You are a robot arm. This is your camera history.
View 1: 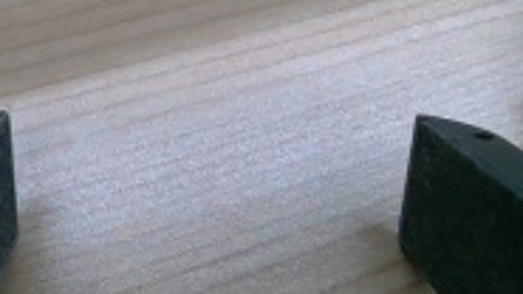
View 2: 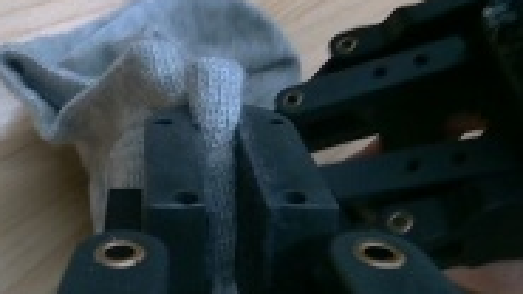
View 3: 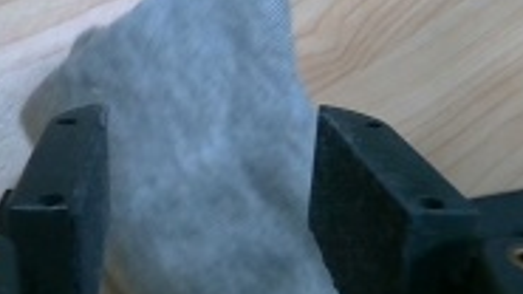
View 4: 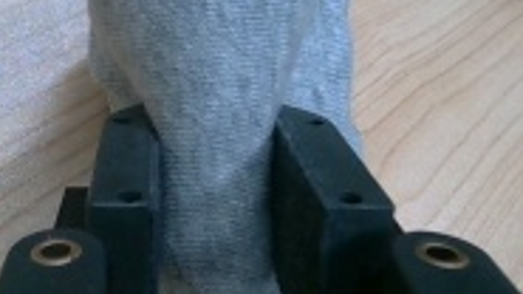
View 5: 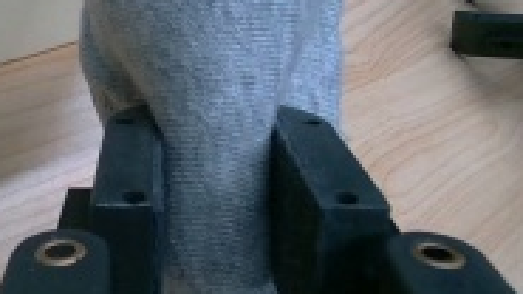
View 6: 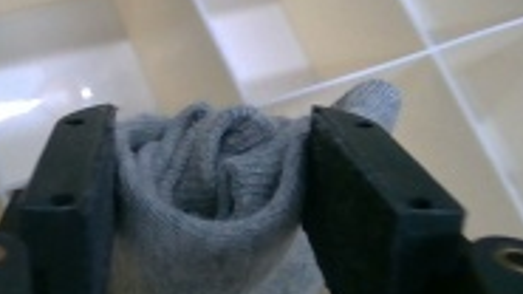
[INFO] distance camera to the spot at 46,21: 17.2 cm
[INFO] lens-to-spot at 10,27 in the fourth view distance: 12.0 cm
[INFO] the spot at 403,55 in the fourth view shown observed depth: 17.2 cm
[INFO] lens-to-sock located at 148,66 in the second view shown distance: 11.1 cm
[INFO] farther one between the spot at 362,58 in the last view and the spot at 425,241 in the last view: the spot at 362,58 in the last view
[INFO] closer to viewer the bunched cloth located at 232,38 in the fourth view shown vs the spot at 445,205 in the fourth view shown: the bunched cloth located at 232,38 in the fourth view shown
